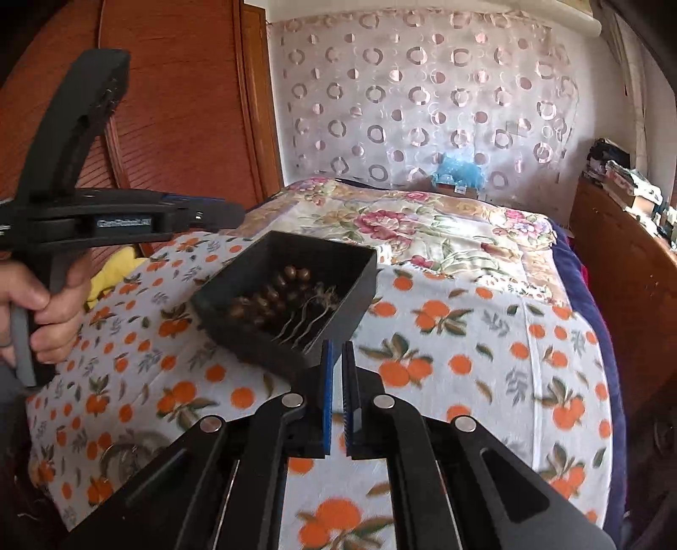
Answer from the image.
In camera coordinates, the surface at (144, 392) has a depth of 187 millimeters.
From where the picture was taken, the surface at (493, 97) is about 1181 millimeters away.
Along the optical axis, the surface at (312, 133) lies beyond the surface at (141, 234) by 1815 millimeters.
